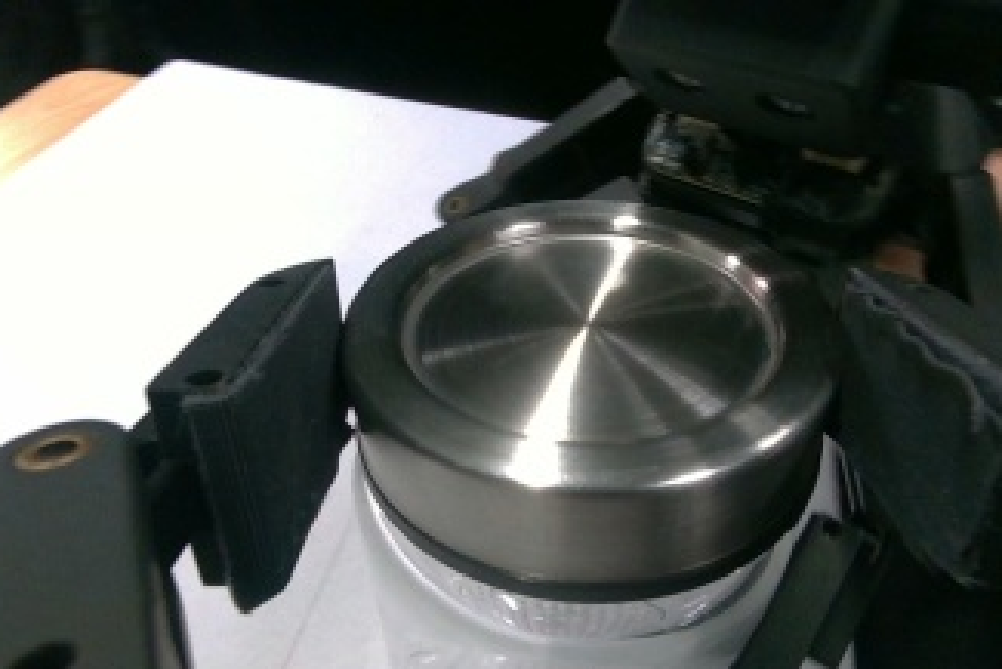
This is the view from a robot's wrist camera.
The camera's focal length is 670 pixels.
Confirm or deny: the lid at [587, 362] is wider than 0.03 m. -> yes
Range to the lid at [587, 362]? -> 94 mm
